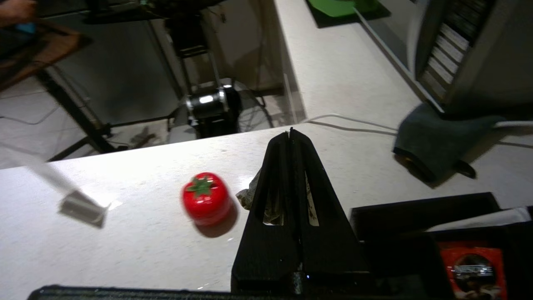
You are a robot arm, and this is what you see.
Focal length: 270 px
### Can you tell how far the compartment box is from the camera? Answer in cm. Tell me briefly.
The distance from the camera to the compartment box is 30.7cm.

### Can you tell how far the red tomato is from the camera? Answer in cm. Tell me briefly.
The distance from the camera to the red tomato is 39.0cm.

### open gripper how much for the red tomato? Answer in cm. Tell me briefly.
For the red tomato, the width is 6.8cm.

